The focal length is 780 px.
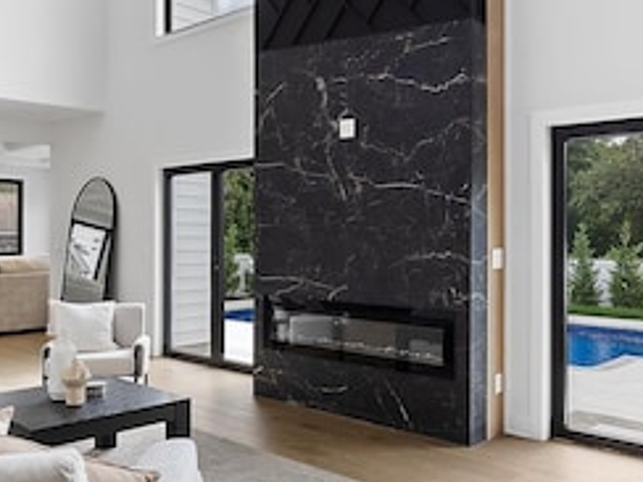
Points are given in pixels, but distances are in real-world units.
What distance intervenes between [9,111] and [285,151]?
13.8 feet

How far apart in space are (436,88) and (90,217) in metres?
4.83

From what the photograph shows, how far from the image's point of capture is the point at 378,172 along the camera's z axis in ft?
16.1

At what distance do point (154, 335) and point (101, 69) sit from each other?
9.21 feet

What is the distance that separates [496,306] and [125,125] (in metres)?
4.60

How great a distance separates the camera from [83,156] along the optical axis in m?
8.40

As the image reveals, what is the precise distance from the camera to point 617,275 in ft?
14.4

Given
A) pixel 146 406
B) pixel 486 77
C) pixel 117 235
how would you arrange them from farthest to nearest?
pixel 117 235
pixel 486 77
pixel 146 406

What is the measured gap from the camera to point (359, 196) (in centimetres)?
501

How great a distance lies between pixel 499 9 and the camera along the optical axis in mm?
4662

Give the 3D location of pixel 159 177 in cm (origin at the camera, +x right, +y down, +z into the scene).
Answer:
(-155, -61, 743)

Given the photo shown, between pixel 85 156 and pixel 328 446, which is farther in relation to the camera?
pixel 85 156

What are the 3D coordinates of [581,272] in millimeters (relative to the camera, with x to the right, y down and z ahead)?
(1511, 179, 4549)

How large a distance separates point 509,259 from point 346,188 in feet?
3.74

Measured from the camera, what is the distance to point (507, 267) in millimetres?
4729

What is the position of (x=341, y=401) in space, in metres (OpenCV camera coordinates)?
(0.13, 1.05, 5.16)

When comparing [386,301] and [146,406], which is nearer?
[146,406]

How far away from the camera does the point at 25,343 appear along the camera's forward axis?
27.2ft

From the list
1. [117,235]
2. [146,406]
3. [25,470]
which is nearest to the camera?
[25,470]

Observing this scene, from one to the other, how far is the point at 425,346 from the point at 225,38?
3399mm

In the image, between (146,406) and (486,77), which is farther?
(486,77)

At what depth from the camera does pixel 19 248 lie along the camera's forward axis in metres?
13.0

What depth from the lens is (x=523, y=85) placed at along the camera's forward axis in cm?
461
